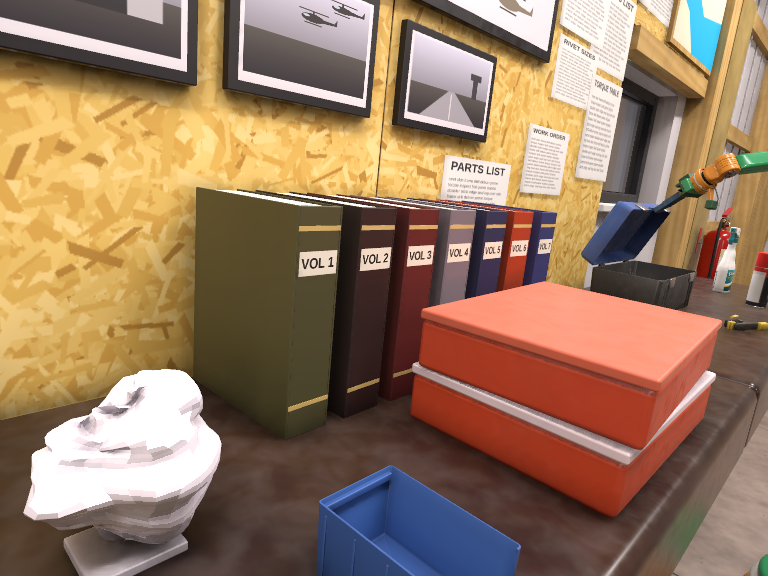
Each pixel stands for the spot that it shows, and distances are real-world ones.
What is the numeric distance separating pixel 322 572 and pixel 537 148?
4.334 feet

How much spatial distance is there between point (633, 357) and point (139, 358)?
0.680 meters

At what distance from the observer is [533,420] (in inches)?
23.91

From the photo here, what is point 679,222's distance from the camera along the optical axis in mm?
2610

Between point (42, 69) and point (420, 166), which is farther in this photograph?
point (420, 166)

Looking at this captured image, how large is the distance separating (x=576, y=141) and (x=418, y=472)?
1377 millimetres

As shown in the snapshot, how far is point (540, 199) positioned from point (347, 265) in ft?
3.442

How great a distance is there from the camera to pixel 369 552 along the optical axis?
1.267 ft

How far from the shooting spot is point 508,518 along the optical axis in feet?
1.792

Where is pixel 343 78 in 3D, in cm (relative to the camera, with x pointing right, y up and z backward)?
(-7.2, 37.1, -90.5)

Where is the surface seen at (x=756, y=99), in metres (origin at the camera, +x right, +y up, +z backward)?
(2.679, 1.356, -3.675)

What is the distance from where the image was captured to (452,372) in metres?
0.681

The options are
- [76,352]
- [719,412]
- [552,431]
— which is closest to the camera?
[552,431]

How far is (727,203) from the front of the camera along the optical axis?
3.699 m

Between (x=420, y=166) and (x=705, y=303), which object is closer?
(x=420, y=166)

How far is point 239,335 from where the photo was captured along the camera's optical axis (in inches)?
27.69

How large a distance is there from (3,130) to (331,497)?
1.843ft

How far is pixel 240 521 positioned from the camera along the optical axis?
50.1cm

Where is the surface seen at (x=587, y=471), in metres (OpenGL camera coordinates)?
(0.227, -0.204, -0.569)

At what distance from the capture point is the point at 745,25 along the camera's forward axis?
8.462ft

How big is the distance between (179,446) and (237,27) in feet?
2.014

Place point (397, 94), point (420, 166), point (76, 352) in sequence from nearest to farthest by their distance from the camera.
point (76, 352) → point (397, 94) → point (420, 166)

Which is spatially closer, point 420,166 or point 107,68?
point 107,68
